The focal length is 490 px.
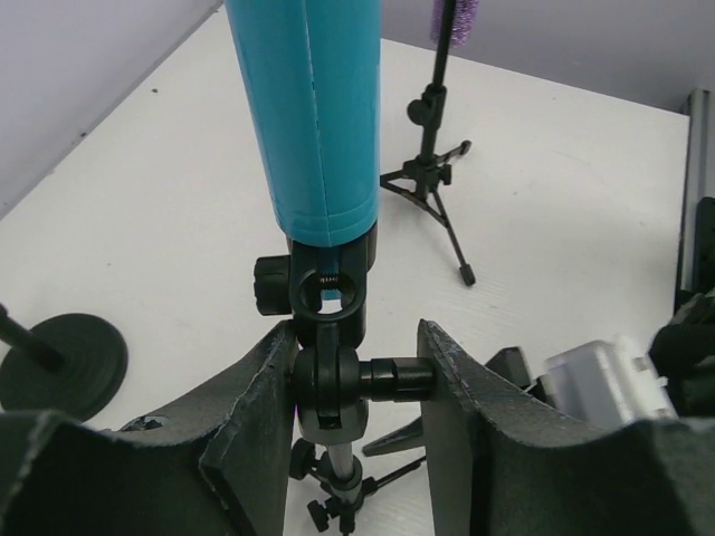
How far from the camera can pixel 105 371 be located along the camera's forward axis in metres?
0.437

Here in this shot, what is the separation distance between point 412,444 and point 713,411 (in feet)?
0.521

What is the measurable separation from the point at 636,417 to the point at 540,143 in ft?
1.628

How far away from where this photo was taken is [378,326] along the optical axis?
471mm

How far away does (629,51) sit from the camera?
649 mm

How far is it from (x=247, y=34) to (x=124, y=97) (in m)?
0.672

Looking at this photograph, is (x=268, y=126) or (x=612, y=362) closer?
(x=268, y=126)

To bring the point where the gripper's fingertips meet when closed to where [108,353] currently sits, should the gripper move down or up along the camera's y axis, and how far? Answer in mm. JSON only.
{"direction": "down", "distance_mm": 58}

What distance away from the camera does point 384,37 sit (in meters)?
0.754

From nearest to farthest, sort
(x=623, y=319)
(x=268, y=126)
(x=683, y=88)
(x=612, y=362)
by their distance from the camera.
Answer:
(x=268, y=126) < (x=612, y=362) < (x=623, y=319) < (x=683, y=88)

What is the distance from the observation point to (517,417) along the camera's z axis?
0.246 ft

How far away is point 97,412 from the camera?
429mm

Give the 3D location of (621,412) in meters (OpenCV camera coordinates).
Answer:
(0.095, 0.052, 0.170)

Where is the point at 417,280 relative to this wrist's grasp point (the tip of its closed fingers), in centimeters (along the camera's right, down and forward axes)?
(5.9, -0.7, 34.9)

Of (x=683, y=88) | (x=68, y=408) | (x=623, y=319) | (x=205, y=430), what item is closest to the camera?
(x=205, y=430)

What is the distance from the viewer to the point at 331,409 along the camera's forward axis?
123 millimetres

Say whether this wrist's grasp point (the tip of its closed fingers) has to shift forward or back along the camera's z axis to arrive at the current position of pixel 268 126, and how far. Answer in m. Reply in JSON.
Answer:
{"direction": "back", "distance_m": 0.037}

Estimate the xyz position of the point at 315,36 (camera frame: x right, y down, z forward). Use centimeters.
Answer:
(-0.8, -4.5, 9.4)

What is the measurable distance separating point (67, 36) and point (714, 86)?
83.4 centimetres

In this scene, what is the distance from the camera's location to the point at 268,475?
90 millimetres

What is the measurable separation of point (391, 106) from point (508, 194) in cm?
20.0

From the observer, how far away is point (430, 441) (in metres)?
0.118

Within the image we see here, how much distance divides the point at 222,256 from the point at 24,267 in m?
0.209

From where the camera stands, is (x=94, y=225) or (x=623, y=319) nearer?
(x=623, y=319)

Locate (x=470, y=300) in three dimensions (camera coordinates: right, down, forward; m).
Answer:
(0.114, 0.033, 0.485)

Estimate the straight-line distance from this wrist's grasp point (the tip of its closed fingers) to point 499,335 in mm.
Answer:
346

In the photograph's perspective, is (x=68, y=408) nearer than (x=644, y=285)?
Yes
